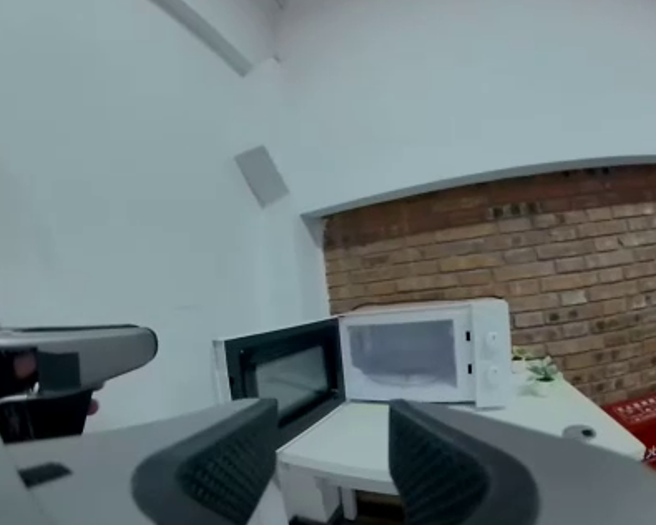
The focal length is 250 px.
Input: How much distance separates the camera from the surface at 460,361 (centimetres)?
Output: Around 52.1 centimetres.
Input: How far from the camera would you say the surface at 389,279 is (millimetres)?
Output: The depth is 980 millimetres.
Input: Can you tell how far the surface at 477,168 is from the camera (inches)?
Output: Maybe 29.2 inches.
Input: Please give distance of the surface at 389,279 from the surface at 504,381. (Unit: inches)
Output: The distance is about 23.0 inches.
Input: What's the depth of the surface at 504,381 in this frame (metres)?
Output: I'd say 0.444 metres.
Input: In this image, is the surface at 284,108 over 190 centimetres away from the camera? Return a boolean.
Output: False
